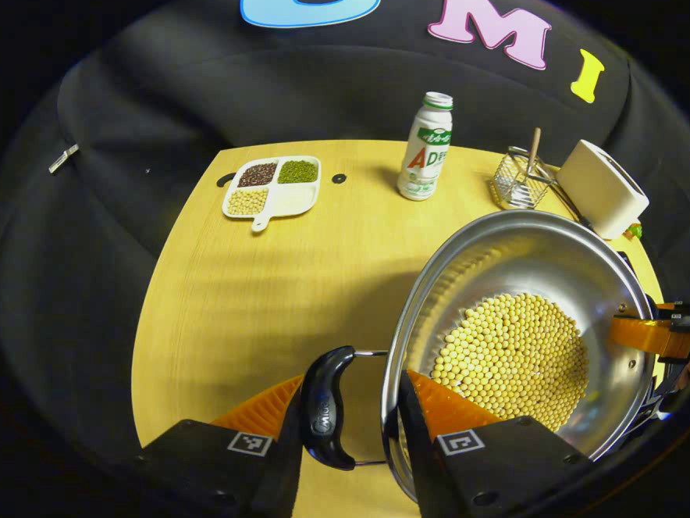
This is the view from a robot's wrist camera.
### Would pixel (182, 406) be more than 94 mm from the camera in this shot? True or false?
True.

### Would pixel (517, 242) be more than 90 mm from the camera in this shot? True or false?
True.

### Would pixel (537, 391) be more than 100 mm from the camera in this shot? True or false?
True.

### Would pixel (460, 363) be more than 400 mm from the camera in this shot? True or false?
False.

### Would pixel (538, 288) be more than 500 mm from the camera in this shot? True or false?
False.

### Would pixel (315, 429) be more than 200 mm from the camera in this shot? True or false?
False.

